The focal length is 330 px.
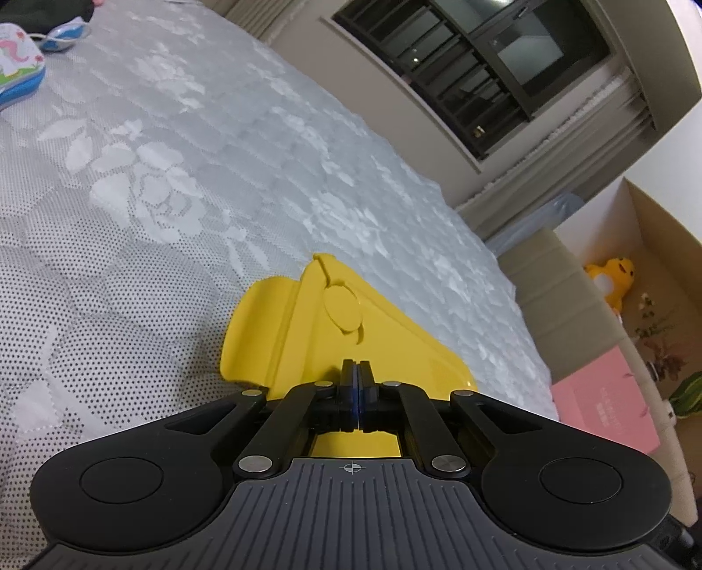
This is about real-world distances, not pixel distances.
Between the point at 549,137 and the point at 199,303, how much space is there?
2318 millimetres

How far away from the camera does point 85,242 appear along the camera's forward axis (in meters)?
0.149

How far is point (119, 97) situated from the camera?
0.758 ft

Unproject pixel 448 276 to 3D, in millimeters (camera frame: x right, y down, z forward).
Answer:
(196, -27, 641)

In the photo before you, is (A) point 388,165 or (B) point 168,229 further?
(A) point 388,165

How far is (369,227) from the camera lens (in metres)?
0.491

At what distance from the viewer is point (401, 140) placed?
188.2 cm

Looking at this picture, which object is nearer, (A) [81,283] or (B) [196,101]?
(A) [81,283]

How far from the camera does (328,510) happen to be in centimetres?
4.8

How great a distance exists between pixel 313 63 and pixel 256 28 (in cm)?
41.1

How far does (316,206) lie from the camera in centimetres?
40.3

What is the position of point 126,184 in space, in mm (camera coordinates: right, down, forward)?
(-168, -79, 195)

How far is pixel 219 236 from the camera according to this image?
0.243 meters

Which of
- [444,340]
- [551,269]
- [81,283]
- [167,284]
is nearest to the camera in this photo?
[81,283]

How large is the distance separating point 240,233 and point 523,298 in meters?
1.263

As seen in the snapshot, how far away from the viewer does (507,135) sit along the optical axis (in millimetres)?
1865

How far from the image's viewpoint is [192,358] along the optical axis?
6.74 inches

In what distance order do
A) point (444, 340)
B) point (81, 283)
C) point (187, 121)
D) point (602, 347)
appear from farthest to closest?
point (602, 347) → point (444, 340) → point (187, 121) → point (81, 283)

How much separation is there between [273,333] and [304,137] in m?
0.485

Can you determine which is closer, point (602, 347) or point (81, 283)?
point (81, 283)

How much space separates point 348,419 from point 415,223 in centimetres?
64.4

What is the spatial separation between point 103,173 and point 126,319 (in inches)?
4.80

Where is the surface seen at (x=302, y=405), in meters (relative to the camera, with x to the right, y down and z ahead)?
(-0.014, 0.033, 0.089)
